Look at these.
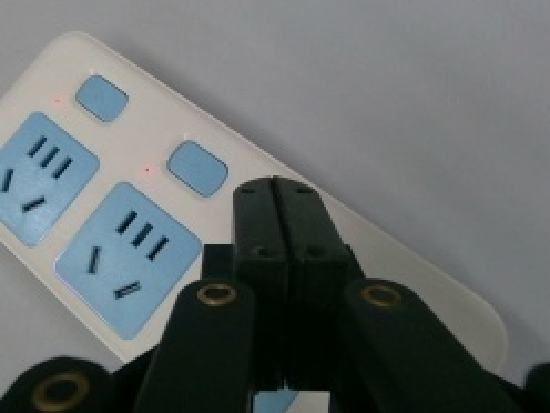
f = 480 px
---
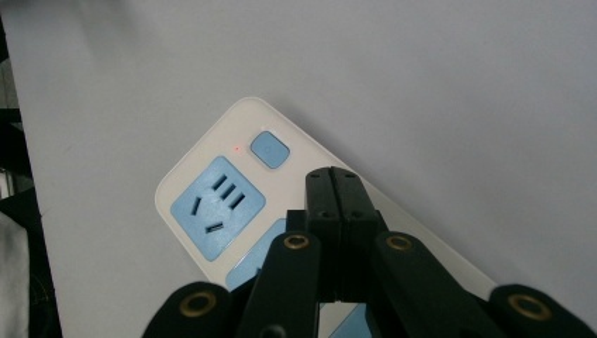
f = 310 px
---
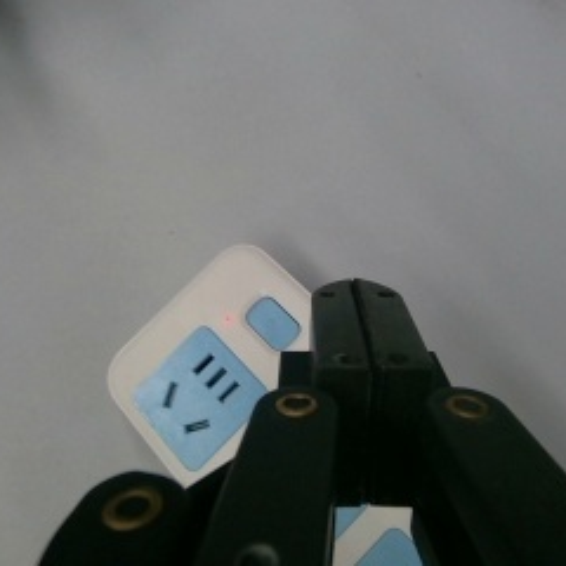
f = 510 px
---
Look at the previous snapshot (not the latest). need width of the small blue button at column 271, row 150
1.1 cm.
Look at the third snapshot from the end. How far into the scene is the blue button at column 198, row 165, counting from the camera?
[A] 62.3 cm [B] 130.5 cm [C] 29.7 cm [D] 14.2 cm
[D] 14.2 cm
